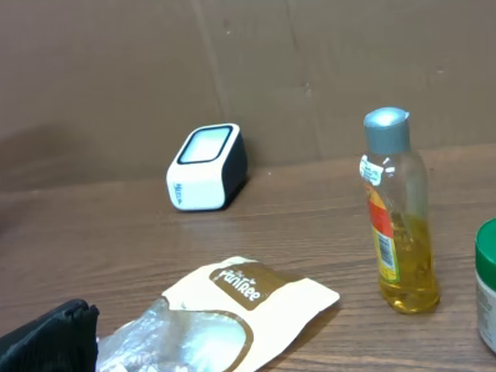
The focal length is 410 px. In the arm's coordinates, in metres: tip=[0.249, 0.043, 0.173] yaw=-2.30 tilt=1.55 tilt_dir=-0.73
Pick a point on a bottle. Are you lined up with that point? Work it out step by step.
Bottle: pixel (392, 165)
Spot straight below the gripper: below the image
Offset right in the image: about 0.048 m
Offset up in the image: about 0.190 m
Image right, in the arm's axes = (cos(yaw), sin(yaw)) = (cos(-2.30), sin(-2.30)) = (-0.666, -0.746)
Image up, in the arm's axes = (-sin(yaw), cos(yaw)) = (0.746, -0.666)
Move = offset right * image right + offset up * image up = 0.048 * (-0.666, -0.746) + 0.190 * (0.746, -0.666) = (0.110, -0.162) m
Goal = tip + move = (0.249, 0.043) + (0.110, -0.162) = (0.359, -0.119) m
Distance to move = sqrt(0.110^2 + (-0.162)^2) = 0.196 m
Lined up (within 0.02 m)? 0.196 >= 0.02, so no
